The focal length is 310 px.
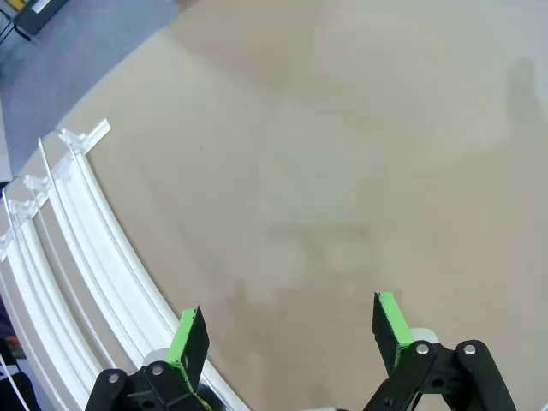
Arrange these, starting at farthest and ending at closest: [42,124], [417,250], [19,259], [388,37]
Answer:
1. [42,124]
2. [19,259]
3. [388,37]
4. [417,250]

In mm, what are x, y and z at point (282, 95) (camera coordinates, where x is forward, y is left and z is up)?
(267, -7, 103)

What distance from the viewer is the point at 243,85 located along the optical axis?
275 mm

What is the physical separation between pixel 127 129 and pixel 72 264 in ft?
0.498

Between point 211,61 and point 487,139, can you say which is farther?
point 211,61

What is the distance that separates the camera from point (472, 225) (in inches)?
8.92

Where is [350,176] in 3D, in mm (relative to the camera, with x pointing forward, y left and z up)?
(249, -62, 28)

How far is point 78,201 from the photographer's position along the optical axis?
11.02 inches

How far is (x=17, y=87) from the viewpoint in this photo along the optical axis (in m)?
1.402

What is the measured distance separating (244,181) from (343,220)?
0.089 meters

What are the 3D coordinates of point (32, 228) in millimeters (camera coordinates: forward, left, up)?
(290, 287, -21)

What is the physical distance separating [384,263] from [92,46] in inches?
69.43

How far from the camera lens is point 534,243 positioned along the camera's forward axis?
0.698 feet

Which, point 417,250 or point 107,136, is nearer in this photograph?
point 417,250

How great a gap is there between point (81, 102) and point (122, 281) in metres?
0.220

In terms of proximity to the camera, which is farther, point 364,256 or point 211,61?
point 211,61

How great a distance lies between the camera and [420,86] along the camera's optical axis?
0.249 metres

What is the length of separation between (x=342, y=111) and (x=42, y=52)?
2.134m

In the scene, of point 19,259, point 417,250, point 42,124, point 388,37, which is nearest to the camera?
point 417,250

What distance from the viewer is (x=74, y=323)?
26.5 cm

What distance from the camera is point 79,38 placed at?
4.393ft

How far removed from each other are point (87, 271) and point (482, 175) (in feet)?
1.246

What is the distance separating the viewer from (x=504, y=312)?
0.690 feet
